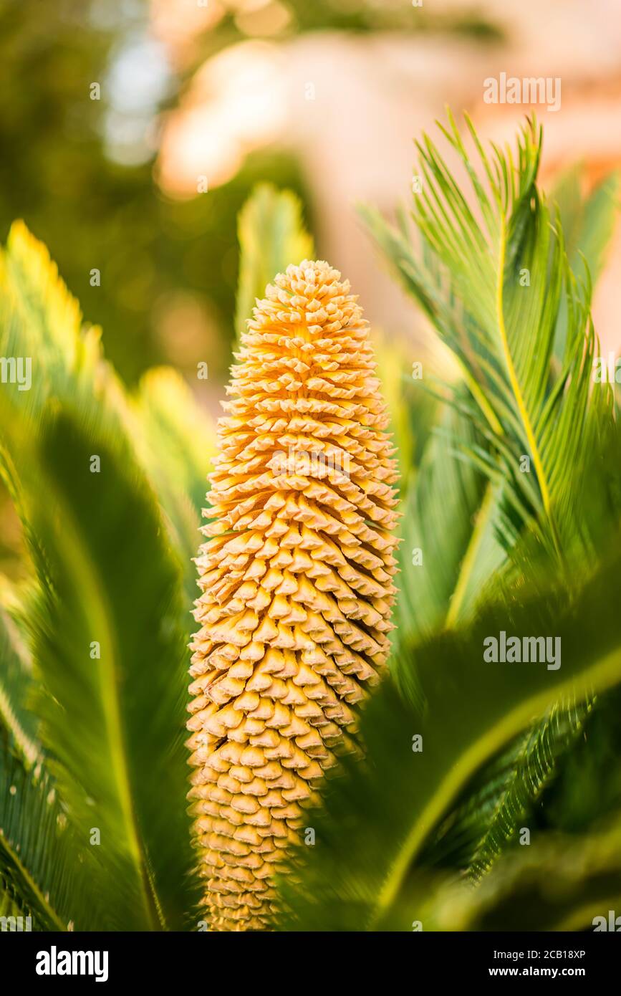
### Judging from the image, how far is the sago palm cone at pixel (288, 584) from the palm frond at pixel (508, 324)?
Roughly 0.250 metres.

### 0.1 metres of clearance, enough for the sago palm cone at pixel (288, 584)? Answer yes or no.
No

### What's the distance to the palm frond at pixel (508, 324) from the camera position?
0.927 metres, roughly.

